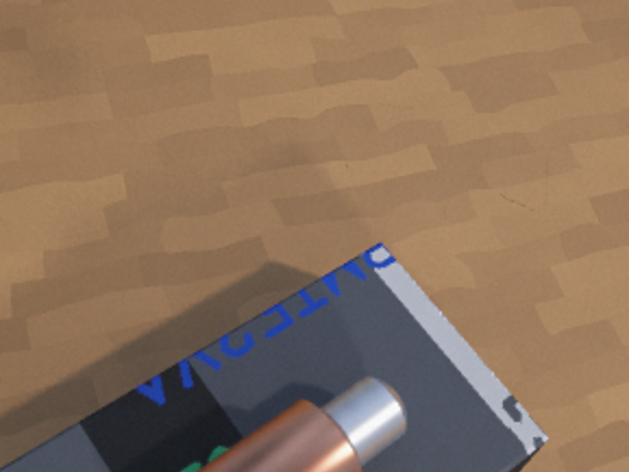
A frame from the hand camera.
The range from the camera to the plug at (262, 464) is 5.9 inches.
Seen from the camera, the spot at (595, 122) lies further off than the spot at (201, 460) by about 3.2 inches.
The depth of the spot at (105, 109) is 9.2 inches.
From the lens, the spot at (299, 116) is about 9.4 inches away.
In camera coordinates, the spot at (225, 146) has a depth of 9.1 inches.
The camera sees the spot at (390, 225) at a depth of 8.9 inches.
The spot at (105, 109) lies at a distance from the plug at (262, 464) of about 4.5 inches.
The camera's distance to the spot at (469, 325) comes out to 8.4 inches.
